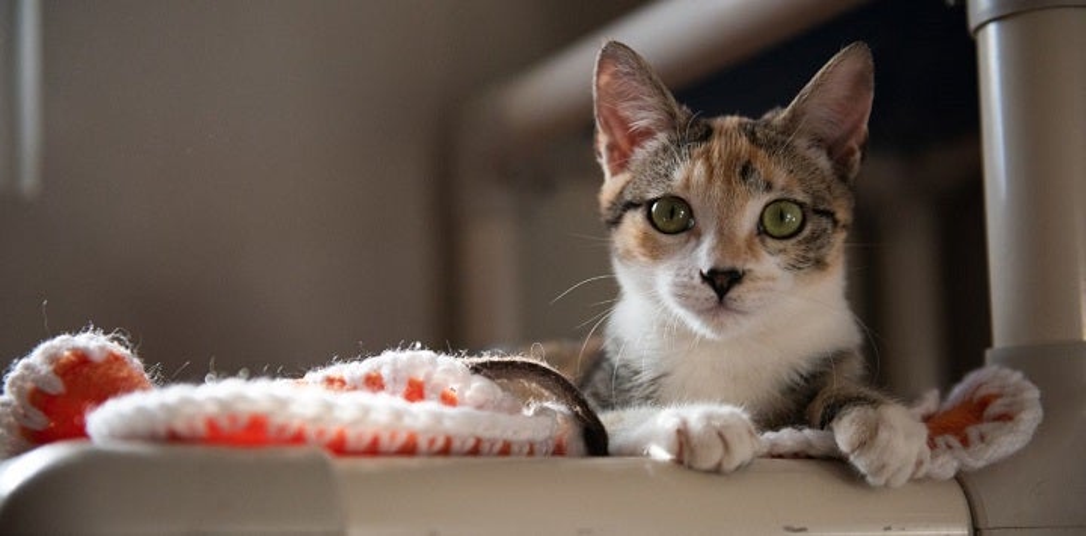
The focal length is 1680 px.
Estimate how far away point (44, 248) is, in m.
0.69
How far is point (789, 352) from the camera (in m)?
0.55
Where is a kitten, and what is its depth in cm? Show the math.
Pixel: (735, 275)
Endpoints: (629, 49), (756, 453)
Size in pixels = √((756 - 629)² + (453 - 49)²) = 423 px
Actual size ≈ 14.0 cm
Depth = focal length × actual size / size in pixels = 1680 × 14.0 / 423 = 55.6 cm
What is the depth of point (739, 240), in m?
0.53
